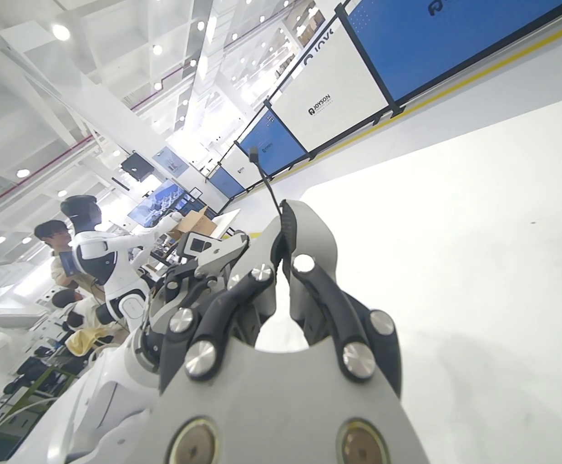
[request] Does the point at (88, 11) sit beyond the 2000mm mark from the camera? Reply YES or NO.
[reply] YES.
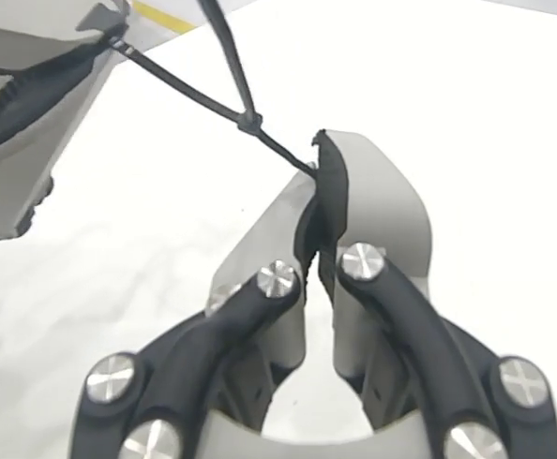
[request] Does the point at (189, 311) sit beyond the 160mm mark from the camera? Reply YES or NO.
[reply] YES.
